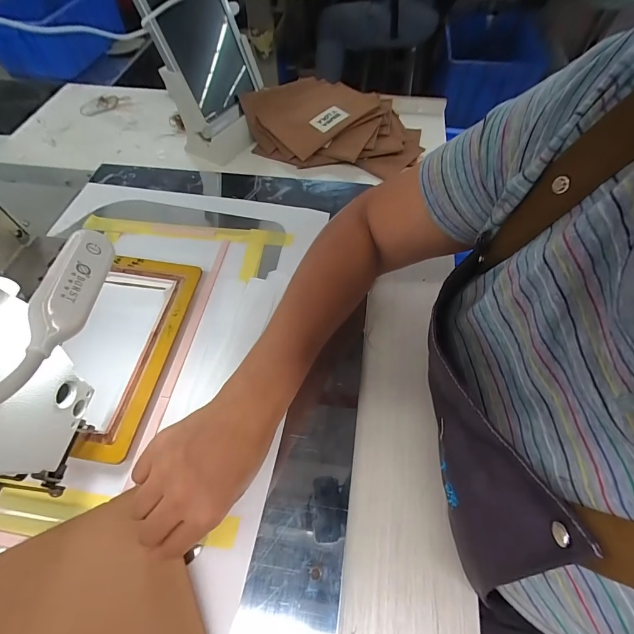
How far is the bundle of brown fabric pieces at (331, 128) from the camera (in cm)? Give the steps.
Edges: (243, 113), (420, 139)
True size ≈ 31.4 cm
Size in the image = √((420 - 243)² + (139 - 113)²) = 179 px
Focal length ≈ 350 px
Distance from the camera = focal length · true size / size in the image = 350 · 31.4 / 179 = 61.4 cm
